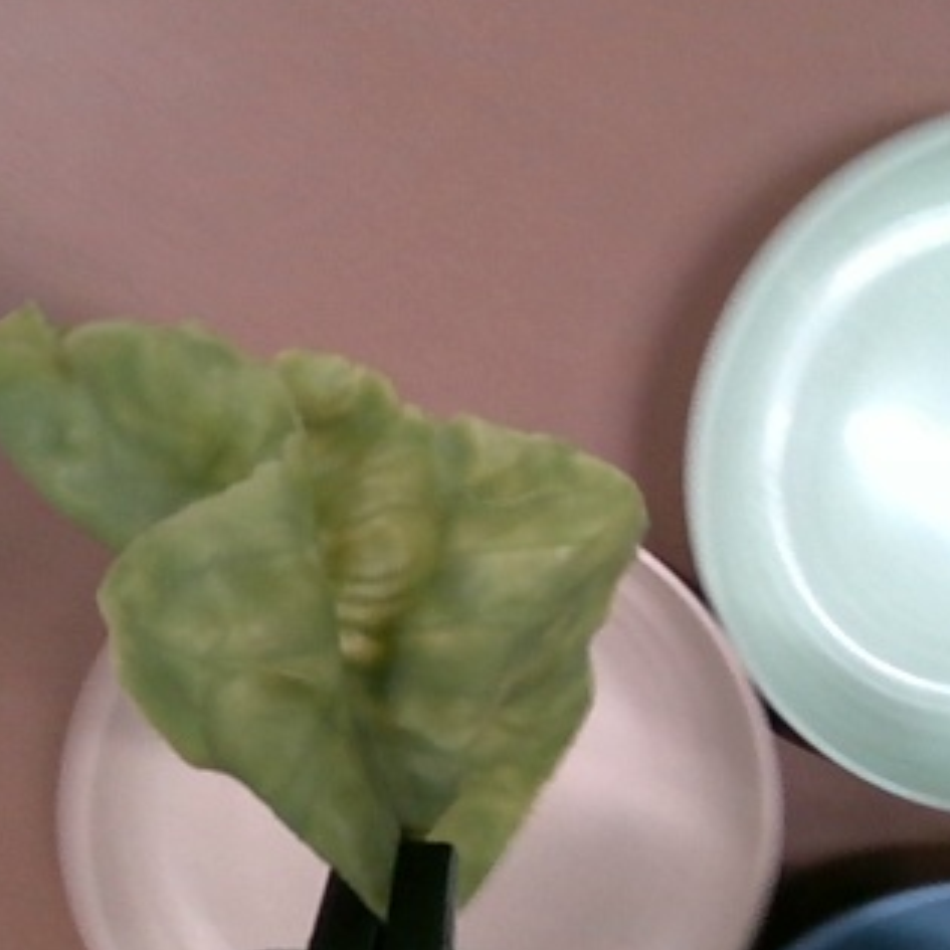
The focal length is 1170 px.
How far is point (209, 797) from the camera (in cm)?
34.1
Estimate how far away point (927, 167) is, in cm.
31.7
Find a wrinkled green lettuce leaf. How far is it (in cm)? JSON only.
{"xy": [354, 598], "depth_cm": 14.3}
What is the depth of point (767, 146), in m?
0.333
